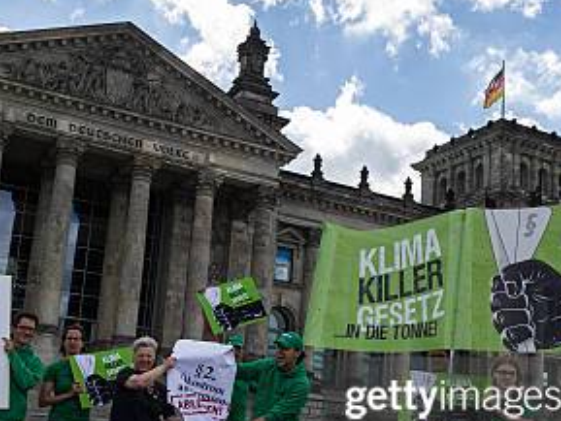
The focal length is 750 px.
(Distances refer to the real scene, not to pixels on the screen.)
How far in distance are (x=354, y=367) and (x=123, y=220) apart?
57.3 feet

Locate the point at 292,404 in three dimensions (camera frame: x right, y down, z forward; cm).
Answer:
(11, 184, 705)

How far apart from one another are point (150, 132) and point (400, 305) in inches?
1201

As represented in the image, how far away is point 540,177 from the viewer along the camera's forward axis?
5859cm

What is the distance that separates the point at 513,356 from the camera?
7781 millimetres

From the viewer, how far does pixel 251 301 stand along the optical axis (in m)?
10.9

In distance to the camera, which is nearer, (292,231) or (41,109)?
(41,109)

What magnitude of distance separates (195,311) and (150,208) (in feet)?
23.2

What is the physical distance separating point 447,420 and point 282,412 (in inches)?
69.6

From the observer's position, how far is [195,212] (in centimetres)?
3788

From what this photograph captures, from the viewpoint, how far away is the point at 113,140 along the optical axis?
35.6 meters

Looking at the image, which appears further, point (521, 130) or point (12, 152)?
point (521, 130)

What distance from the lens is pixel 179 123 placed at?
37747 mm

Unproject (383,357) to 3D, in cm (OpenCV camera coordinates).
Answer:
(646, 933, 4752)

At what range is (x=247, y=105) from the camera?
45509 mm

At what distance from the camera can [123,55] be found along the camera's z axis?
37.6 metres

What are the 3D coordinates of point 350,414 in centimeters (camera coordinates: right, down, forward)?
(71, 208, 760)

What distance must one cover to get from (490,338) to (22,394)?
4.61m

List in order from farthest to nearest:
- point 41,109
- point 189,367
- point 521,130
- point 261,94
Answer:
point 521,130, point 261,94, point 41,109, point 189,367

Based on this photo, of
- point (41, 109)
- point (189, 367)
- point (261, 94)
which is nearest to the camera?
point (189, 367)

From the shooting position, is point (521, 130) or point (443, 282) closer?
point (443, 282)

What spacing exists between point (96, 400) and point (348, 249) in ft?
10.7

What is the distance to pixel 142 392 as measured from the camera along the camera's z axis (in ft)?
22.1
